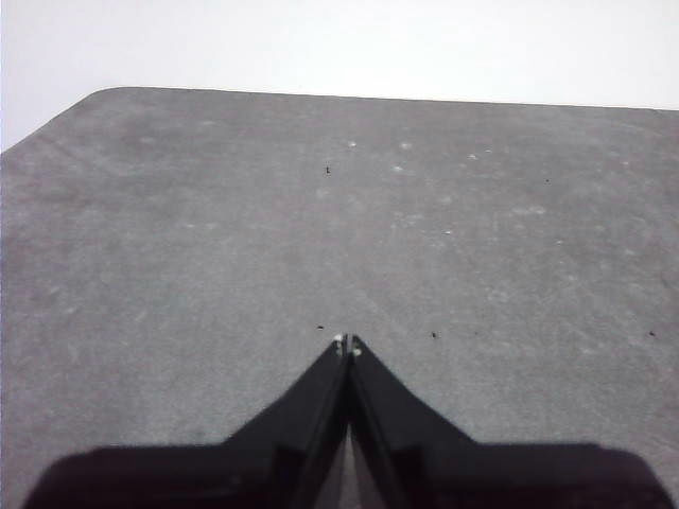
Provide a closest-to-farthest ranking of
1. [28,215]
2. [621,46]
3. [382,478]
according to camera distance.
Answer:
[382,478]
[28,215]
[621,46]

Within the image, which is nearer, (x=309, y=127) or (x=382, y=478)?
(x=382, y=478)

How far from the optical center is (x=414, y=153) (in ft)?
1.88

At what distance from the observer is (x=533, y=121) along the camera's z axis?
2.284ft

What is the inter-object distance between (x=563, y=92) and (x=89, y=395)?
76.2 cm

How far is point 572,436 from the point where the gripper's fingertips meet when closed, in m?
0.18

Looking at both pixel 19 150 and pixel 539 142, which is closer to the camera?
pixel 19 150

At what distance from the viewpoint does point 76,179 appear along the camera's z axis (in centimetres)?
46.8

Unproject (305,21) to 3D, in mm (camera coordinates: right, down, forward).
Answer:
(-60, -332, 687)

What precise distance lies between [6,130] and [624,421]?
0.88 meters

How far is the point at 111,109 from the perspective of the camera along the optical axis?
647 mm

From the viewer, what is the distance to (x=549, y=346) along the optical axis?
0.31 meters

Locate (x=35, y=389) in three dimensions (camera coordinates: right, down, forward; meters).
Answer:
(-0.169, 0.073, 0.262)

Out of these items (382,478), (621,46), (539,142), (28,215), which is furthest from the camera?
(621,46)

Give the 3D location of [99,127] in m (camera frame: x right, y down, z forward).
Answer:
(-0.301, -0.155, 0.587)

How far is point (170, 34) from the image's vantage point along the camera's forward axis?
0.69 m

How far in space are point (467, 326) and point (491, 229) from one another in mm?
139

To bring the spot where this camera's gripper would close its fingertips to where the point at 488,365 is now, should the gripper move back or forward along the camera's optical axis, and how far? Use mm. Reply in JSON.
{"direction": "forward", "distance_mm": 160}

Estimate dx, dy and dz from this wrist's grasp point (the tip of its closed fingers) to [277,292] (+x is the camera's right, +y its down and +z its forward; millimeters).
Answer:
(-49, -1, 207)

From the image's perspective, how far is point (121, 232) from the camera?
395 millimetres

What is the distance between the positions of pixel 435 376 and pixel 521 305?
99mm

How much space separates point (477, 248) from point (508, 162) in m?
0.20

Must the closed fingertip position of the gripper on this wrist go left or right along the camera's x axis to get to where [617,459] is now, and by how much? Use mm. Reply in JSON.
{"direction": "right", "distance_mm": 31}

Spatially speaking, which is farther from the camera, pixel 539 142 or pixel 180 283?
pixel 539 142

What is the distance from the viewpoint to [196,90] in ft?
2.41

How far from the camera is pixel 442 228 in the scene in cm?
42.8

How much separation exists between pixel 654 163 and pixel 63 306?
63.3cm
